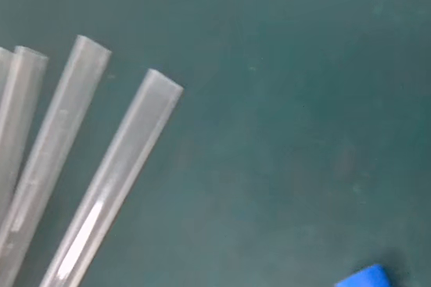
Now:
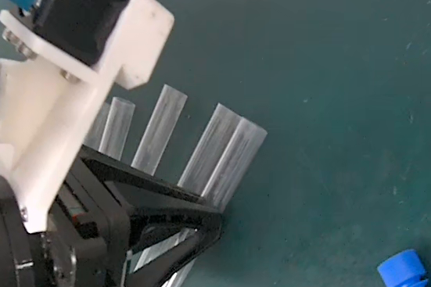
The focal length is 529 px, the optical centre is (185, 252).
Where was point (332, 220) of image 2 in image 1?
[282, 218]
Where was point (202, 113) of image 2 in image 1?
[129, 77]
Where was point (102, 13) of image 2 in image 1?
moved
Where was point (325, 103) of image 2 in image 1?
[275, 72]
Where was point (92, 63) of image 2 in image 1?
moved
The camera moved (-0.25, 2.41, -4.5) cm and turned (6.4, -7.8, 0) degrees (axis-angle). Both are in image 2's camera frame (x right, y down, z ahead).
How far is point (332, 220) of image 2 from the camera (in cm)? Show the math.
In image 1: (282, 218)
Lens distortion: small
Corrected for the turn = (282, 218) rotated by (-6.4, 7.8, 0) degrees = (359, 277)
Parallax in y = 277 − 220 = 57 px
Pixels from centre = 277 − 252 = 25 px
Depth = (focal length × move down − pixels from centre × move ahead) / parallax = (529 × 2.41 − 25 × (-4.5)) / 57 = (1274.89 − (-112.5)) / 57 = 1387.39 / 57 = 24.3 cm
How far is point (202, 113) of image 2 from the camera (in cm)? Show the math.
In image 1: (129, 77)
Lens distortion: small, but non-square pixels can throw off triangulation
Depth ≈ 31.4 cm
